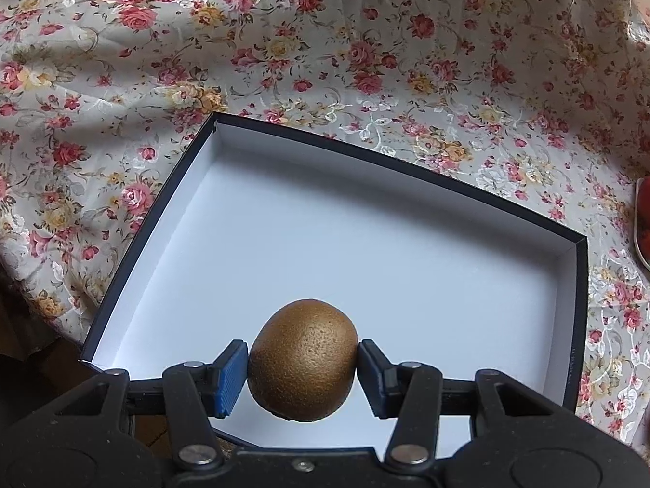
The camera sees the kiwi at (305, 349) at a depth of 12.9 centimetres.
The width of the kiwi at (305, 349) is 4.1 centimetres.
Of the floral cloth and the box at (265, 216), nearest the camera position is the box.
